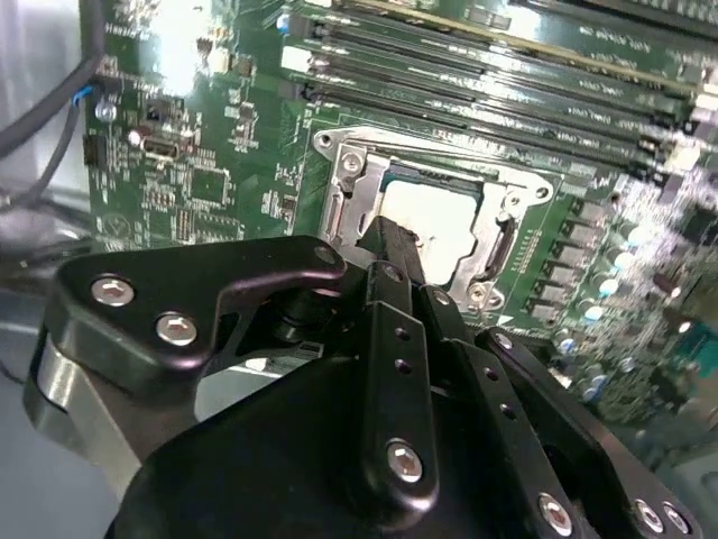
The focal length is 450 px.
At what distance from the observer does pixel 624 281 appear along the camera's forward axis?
21.2 centimetres

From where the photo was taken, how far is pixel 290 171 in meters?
0.19

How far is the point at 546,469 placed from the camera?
74mm

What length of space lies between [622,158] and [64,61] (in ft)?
0.77

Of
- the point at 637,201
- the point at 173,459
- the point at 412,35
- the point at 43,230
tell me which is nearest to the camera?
the point at 173,459

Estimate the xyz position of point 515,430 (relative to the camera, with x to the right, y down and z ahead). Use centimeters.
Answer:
(2.9, 3.0, 8.0)

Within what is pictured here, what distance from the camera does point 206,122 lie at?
0.589 feet

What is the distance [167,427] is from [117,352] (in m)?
0.01

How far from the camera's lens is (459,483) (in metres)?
0.07

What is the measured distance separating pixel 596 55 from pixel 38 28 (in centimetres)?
21.9

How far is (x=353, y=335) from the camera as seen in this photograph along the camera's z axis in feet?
0.33

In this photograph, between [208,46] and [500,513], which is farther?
[208,46]

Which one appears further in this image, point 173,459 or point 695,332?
point 695,332

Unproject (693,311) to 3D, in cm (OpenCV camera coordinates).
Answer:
(16.1, 2.1, 21.0)

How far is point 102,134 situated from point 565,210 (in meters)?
0.20

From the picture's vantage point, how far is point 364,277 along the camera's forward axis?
4.81 inches

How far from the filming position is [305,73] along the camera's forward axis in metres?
0.16

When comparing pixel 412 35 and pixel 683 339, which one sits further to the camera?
pixel 683 339

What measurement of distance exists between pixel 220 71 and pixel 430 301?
0.12 metres

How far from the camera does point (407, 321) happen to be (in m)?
0.10

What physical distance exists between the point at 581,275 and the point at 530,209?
0.148ft

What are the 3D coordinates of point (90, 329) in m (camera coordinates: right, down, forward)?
(-0.039, 0.009, 0.064)

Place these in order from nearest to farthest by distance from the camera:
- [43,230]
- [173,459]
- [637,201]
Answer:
[173,459] → [637,201] → [43,230]
